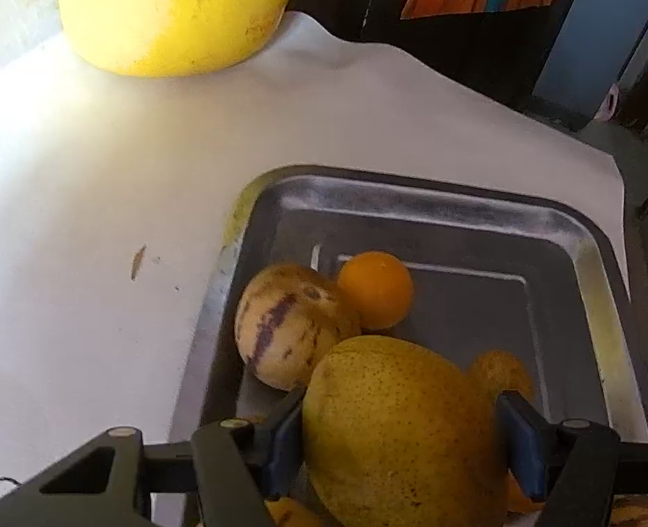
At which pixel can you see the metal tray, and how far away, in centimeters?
(435, 205), 27.1 centimeters

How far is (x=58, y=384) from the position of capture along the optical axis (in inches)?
7.35

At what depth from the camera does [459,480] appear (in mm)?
101

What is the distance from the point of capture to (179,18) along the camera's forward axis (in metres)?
0.276

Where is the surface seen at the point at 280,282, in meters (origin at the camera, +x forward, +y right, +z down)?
(0.186, -0.016, 0.007)

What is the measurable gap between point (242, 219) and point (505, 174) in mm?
185

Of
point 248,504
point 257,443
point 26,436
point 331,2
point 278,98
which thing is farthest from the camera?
point 331,2

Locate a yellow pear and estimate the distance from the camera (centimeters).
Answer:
(404, 438), 10.3 centimeters

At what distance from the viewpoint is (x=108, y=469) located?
8.9 cm

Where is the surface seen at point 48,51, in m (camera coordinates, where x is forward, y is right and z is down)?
(0.342, -0.224, -0.165)

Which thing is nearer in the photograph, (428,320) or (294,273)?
(294,273)

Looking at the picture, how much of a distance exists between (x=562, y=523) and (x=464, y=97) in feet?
1.254

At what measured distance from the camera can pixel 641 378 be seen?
0.646 ft

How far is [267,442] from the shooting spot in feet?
0.339

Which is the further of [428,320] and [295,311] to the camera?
[428,320]

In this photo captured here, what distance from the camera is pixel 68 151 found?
27.5cm

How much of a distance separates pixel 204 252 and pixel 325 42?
0.253 m

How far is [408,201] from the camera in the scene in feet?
0.892
